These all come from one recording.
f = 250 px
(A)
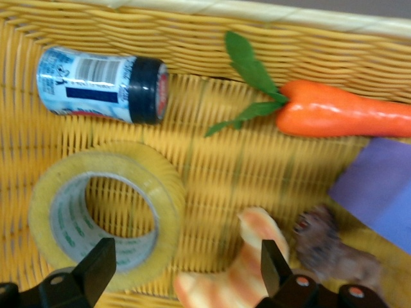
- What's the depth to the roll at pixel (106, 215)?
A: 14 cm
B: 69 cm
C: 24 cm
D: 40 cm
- C
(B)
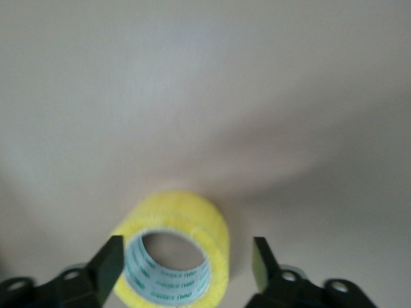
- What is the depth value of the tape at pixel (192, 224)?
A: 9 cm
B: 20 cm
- B
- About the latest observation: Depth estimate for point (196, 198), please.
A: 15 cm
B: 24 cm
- B
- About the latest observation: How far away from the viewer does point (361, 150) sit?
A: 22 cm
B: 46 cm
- A
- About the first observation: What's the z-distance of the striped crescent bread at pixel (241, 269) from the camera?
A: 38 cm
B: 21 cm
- B
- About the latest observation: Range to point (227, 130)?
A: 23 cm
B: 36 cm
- A
